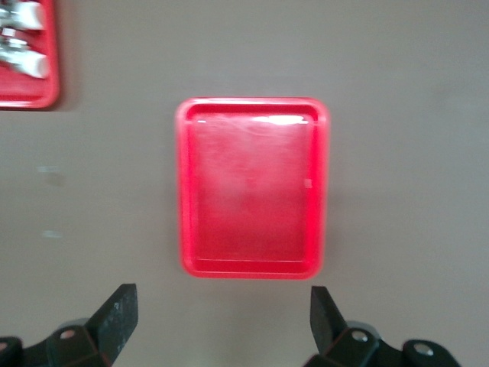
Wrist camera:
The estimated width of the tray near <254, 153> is twenty-seven centimetres.
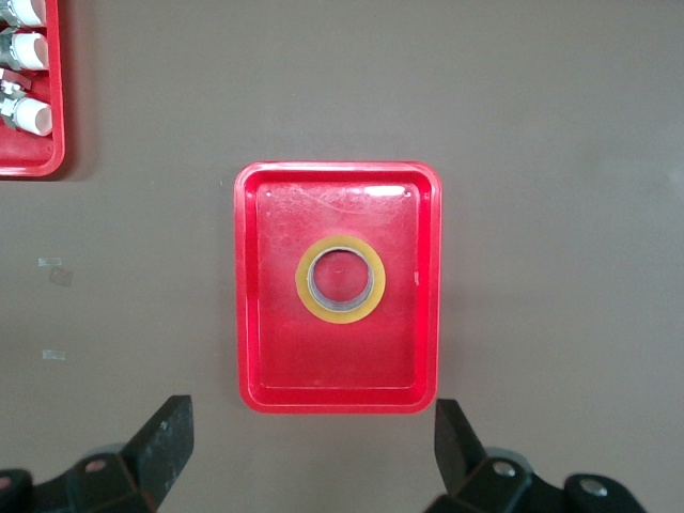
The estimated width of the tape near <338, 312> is eleven centimetres.
